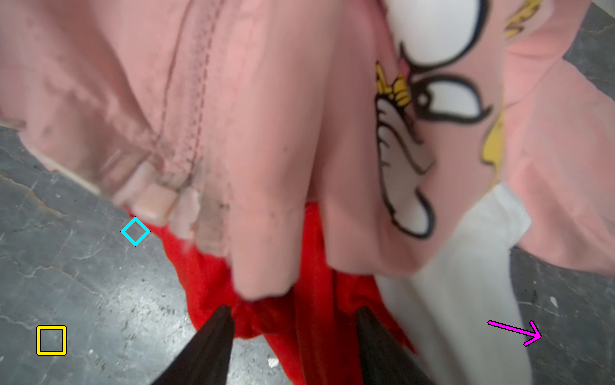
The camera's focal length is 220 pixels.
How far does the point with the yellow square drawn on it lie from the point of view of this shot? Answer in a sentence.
From the look of it, the point with the yellow square drawn on it is 5.6 in from the camera.

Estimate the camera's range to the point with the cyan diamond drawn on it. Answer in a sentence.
The distance between the lens and the point with the cyan diamond drawn on it is 6.3 in.

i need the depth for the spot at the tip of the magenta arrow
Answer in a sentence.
In camera coordinates, the spot at the tip of the magenta arrow has a depth of 7.1 in.

